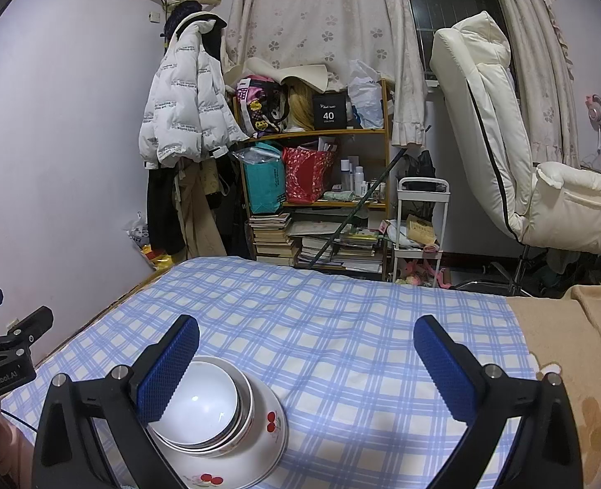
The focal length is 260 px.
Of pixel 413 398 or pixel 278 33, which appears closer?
pixel 413 398

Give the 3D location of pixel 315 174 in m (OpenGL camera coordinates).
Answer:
(0.065, 0.309, -1.093)

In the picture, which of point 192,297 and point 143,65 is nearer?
point 192,297

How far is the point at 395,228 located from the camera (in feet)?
3.207

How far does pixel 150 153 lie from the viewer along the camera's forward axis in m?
0.896

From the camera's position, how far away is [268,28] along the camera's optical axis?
1032 millimetres

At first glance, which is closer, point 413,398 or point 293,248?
point 413,398

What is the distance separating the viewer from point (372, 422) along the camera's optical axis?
25.6 cm

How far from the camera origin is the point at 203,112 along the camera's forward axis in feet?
3.053

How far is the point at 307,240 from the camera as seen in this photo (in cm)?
123.9

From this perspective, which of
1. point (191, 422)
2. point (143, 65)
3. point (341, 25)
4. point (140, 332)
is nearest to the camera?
point (191, 422)

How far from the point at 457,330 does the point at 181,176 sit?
1212 millimetres

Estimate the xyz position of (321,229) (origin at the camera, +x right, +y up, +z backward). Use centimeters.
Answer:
(10.0, 7.1, -121.4)

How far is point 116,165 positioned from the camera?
3.417 ft

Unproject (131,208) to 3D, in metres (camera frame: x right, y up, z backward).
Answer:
(-0.926, 0.195, -1.168)

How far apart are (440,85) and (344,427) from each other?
1186mm

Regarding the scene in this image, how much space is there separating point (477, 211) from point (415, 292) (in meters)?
0.984

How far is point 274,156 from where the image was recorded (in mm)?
1086

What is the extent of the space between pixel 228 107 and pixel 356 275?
3.361 ft

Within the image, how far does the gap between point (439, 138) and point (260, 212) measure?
3.140 ft

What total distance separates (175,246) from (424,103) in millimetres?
1318

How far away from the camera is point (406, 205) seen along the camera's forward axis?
3.520 feet

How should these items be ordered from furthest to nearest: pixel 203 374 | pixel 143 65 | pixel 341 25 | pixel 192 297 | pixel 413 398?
1. pixel 143 65
2. pixel 341 25
3. pixel 192 297
4. pixel 413 398
5. pixel 203 374
